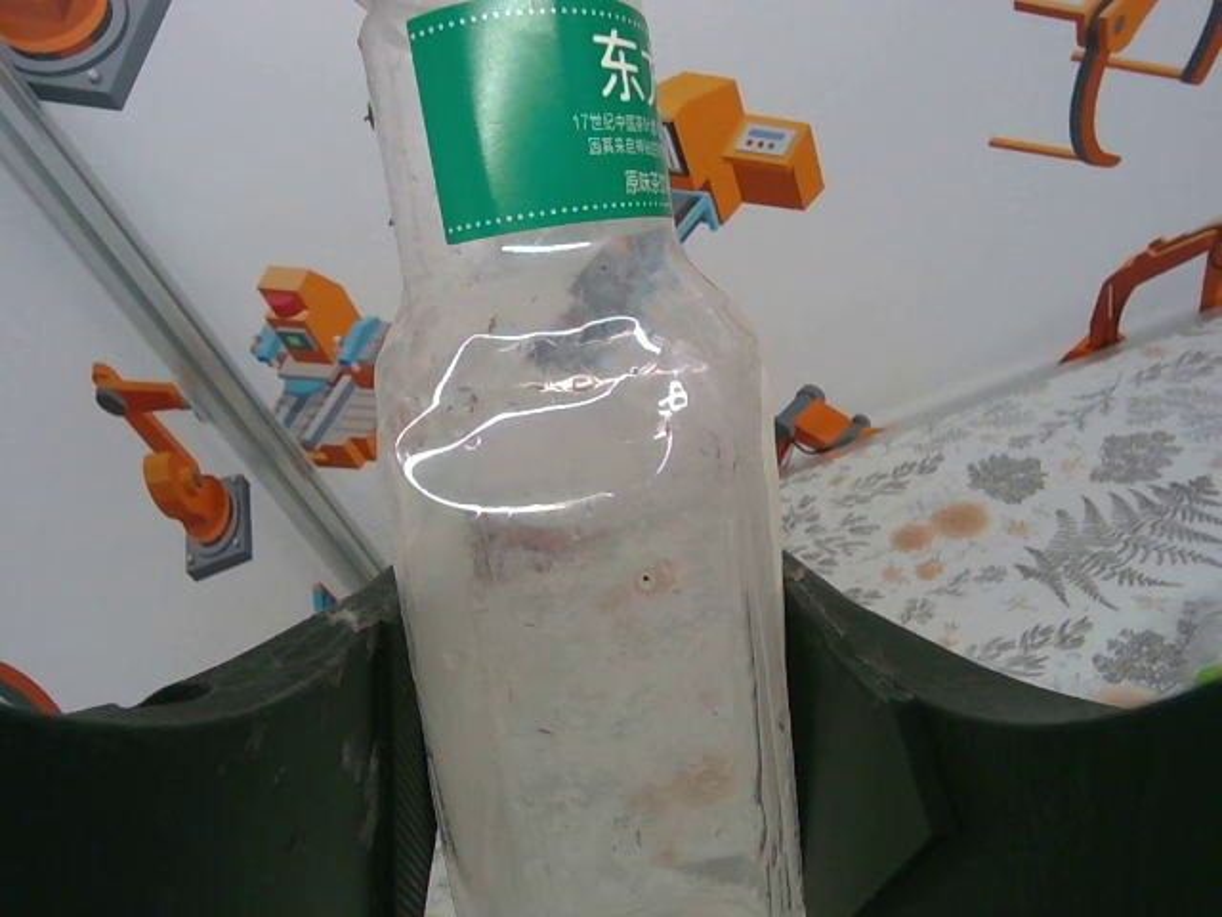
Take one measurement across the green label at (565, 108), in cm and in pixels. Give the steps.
Real size ≈ 3.1 cm
Endpoints: (427, 127), (656, 96)
Size in the image = √((656 - 427)² + (127 - 96)²) = 231 px
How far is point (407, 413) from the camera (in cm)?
9.6
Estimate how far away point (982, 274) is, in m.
0.674
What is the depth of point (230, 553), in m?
0.597
